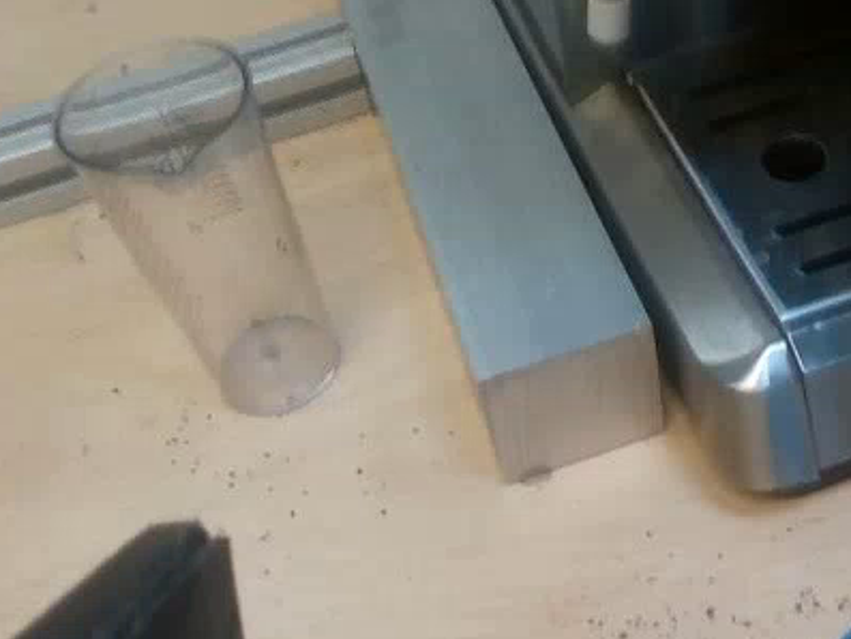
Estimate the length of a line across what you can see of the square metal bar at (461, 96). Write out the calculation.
Real span ≈ 5.0 cm
Edges: (384, 123), (528, 73)
Span in the image = √((528 - 384)² + (123 - 73)²) = 152 px
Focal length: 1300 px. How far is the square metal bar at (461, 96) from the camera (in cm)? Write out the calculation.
Depth = focal length · real span / span in the image = 1300 · 5.0 / 152 = 42.8 cm
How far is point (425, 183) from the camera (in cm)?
40.4
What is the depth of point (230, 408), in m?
0.424
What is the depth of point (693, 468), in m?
0.384
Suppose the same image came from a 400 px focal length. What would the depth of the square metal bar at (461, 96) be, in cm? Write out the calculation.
Depth = focal length · real span / span in the image = 400 · 5.0 / 152 = 13.2 cm
